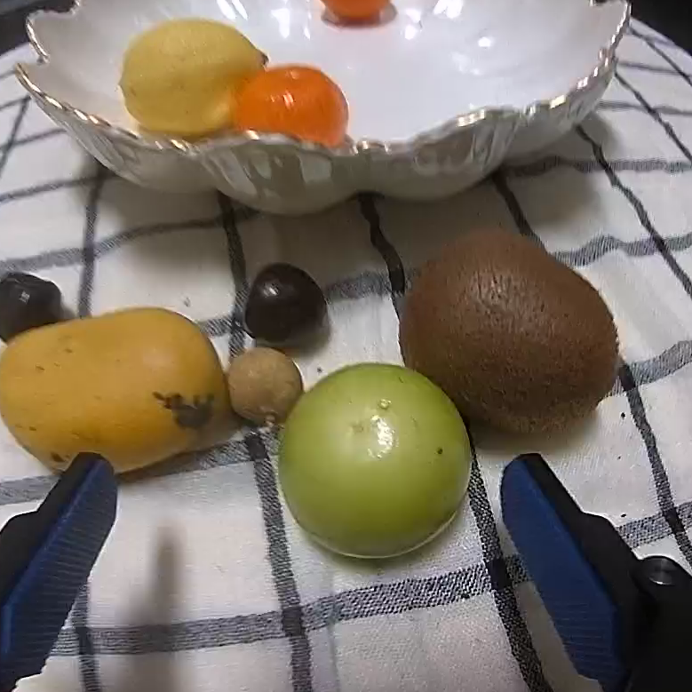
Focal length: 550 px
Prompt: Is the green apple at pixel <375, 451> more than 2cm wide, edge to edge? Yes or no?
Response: Yes

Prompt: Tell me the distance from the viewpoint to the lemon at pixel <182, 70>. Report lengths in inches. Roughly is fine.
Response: 8in

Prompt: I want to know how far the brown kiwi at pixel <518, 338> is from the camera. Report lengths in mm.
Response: 126mm

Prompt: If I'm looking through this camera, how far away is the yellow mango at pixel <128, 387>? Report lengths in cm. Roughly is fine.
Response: 14cm

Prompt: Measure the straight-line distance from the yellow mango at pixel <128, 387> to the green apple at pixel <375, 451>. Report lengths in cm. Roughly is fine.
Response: 7cm

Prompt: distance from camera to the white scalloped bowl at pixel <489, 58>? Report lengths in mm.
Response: 267mm

